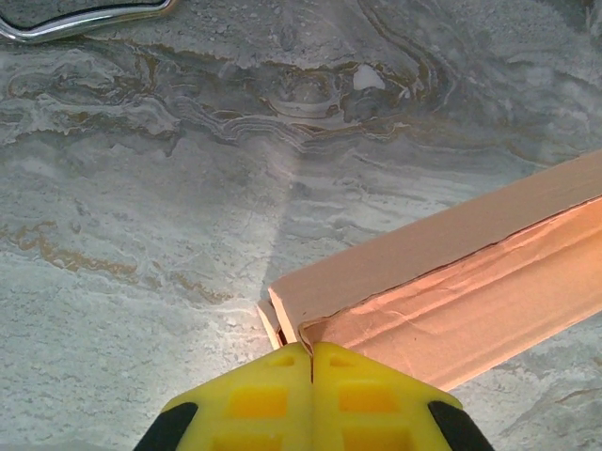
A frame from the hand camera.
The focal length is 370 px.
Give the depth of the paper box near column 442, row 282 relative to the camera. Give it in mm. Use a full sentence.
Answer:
Measured from the camera, the paper box near column 442, row 282 is 117 millimetres away.
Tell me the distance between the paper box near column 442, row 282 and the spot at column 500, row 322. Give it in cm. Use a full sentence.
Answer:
The distance from the paper box near column 442, row 282 to the spot at column 500, row 322 is 2.5 centimetres.
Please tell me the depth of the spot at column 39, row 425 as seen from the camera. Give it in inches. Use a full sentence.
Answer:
In this image, the depth of the spot at column 39, row 425 is roughly 7.3 inches.
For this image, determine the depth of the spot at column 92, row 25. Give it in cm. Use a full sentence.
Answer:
From the lens, the spot at column 92, row 25 is about 20.6 centimetres away.
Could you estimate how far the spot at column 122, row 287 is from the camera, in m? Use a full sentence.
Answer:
Measured from the camera, the spot at column 122, row 287 is 0.200 metres away.
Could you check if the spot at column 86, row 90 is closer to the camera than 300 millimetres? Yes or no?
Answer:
Yes.
